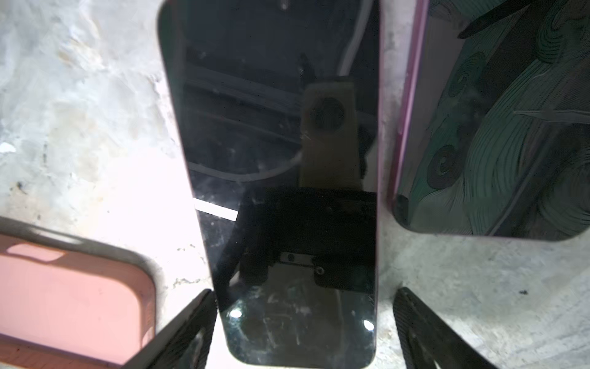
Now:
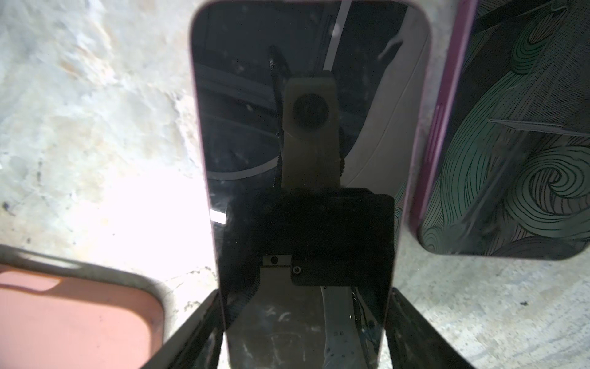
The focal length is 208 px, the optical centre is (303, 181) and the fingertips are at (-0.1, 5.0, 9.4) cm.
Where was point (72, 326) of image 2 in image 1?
[73, 294]
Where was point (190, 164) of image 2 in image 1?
[172, 144]
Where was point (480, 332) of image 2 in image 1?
[475, 323]
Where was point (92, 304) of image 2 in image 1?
[89, 275]
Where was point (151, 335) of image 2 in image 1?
[142, 308]
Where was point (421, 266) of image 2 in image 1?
[404, 247]
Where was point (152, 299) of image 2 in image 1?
[143, 275]
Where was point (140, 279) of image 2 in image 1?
[133, 255]
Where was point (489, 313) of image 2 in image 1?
[485, 302]
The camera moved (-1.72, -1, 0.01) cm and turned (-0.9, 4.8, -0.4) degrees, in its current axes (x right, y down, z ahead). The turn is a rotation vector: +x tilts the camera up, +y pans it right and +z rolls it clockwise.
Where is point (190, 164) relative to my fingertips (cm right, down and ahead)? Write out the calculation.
Same point in image 1: (172, 144)
Lens distortion: small
Corrected for the turn = (172, 144) rotated by (0.9, -4.8, 0.4) degrees = (146, 137)
Parallax in x = 146 - 190 = -44 px
Pixels from centre = 146 - 303 = -157 px
Depth = (focal length · move right - pixels from centre · move ahead) / parallax = (208 · (-1.72) - (-157) · 0.01) / (-44) = (-357.76 - (-1.57)) / (-44) = -356.19 / (-44) = 8.1 cm
Right of the camera = (x - centre x) · depth / focal length = (190 - 303) · 8.1 / 208 = -4.4 cm
Down from the camera = (y - centre y) · depth / focal length = (164 - 181) · 8.1 / 208 = -0.7 cm
Offset = (right, down, depth) - fingertips = (-4.4, -0.7, 8.1) - (-0.1, 5.0, 9.4) = (-4.3, -5.7, -1.3) cm
Would the fingertips close on that exact spot? no
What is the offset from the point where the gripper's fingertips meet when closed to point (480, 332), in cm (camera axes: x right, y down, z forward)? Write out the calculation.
Same point in image 1: (475, 323)
Lens distortion: small
Corrected for the turn = (475, 323) rotated by (0.9, -4.8, 0.4) degrees = (445, 311)
Parallax in x = 445 - 480 = -35 px
Pixels from centre = 445 - 303 = 142 px
Depth = (focal length · move right - pixels from centre · move ahead) / parallax = (208 · (-1.72) - 142 · 0.01) / (-35) = (-357.76 - 1.42) / (-35) = -359.18 / (-35) = 10.3 cm
Right of the camera ≈ 8.8 cm
Down from the camera ≈ 7.1 cm
Offset = (right, down, depth) - fingertips = (8.8, 7.1, 10.3) - (-0.1, 5.0, 9.4) = (8.9, 2.1, 0.9) cm
Would the fingertips close on that exact spot? no
